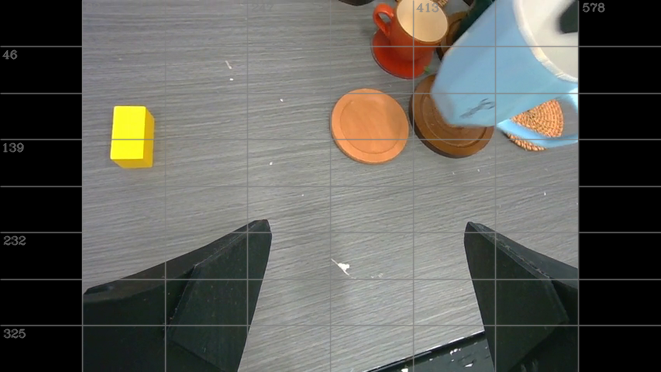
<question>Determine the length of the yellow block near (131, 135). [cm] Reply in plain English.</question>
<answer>Roughly 5.5 centimeters.</answer>
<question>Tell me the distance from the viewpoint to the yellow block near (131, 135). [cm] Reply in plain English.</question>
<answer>Approximately 29.1 centimeters.</answer>
